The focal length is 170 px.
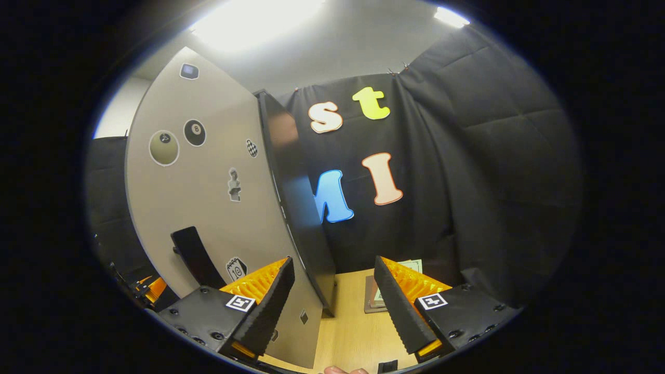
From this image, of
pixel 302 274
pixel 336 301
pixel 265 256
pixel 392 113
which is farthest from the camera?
pixel 392 113

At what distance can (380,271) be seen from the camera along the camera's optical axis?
0.407ft

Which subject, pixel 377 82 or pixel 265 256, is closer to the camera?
pixel 265 256

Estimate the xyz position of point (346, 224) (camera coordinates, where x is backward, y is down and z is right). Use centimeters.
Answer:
(-90.6, 20.9, 7.4)

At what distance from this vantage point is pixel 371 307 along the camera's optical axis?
508 mm

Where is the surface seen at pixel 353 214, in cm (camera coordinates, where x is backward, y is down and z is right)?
(-89.6, 14.7, 10.7)

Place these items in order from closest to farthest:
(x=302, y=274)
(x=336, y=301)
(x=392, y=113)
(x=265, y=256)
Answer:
(x=265, y=256), (x=302, y=274), (x=336, y=301), (x=392, y=113)

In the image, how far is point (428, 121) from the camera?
71.7 cm

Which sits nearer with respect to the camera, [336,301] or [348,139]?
[336,301]

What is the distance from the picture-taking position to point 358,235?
903 mm

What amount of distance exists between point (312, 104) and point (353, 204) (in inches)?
29.62

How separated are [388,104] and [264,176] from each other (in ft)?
3.07

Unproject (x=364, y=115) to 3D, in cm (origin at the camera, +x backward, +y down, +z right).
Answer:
(-89.7, -52.0, 19.0)

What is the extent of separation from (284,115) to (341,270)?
3.231 feet

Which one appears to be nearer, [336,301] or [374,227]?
[336,301]

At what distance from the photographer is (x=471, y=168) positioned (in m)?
0.54

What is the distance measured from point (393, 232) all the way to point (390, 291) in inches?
33.98

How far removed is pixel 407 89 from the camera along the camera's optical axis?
78.7 cm

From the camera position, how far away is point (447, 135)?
62.5cm

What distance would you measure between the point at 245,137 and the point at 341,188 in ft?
2.15

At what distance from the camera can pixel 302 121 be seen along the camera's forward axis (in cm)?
92.0

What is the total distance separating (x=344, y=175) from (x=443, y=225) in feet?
2.14

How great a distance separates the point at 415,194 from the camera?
84.4 centimetres
